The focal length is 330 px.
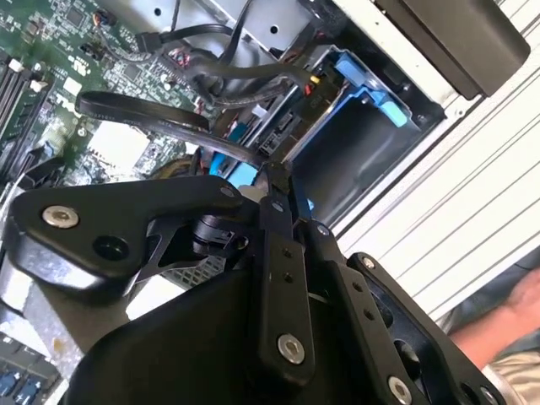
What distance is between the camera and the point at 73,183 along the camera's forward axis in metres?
0.342

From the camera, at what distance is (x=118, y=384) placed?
0.052 metres

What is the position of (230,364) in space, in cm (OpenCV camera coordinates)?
(-0.7, 3.1, 6.3)

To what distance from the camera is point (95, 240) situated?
0.225ft

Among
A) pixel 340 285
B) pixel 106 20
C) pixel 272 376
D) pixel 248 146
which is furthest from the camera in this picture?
pixel 106 20

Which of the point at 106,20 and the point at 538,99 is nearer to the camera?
the point at 106,20

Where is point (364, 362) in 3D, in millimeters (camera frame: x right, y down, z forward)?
(19, 33, 68)

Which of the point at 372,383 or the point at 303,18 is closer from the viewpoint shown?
the point at 372,383

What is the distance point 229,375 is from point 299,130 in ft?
0.485

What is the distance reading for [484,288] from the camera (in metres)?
0.616

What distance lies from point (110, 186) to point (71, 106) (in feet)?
0.917

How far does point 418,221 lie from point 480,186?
74 millimetres

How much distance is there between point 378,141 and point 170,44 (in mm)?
191

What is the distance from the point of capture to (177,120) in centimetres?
15.3

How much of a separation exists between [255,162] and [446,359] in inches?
4.31

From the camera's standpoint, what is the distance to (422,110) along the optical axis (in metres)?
0.179

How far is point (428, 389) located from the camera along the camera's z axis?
0.084 meters

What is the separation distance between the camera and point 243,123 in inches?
9.47

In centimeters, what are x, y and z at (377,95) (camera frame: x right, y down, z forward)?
(6.4, -6.2, 19.4)

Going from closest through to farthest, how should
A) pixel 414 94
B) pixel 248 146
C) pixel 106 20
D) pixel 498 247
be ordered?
pixel 414 94 < pixel 248 146 < pixel 106 20 < pixel 498 247

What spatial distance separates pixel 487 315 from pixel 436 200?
0.360 m

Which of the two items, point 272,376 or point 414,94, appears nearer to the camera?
point 272,376

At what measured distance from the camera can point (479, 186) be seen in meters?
0.363
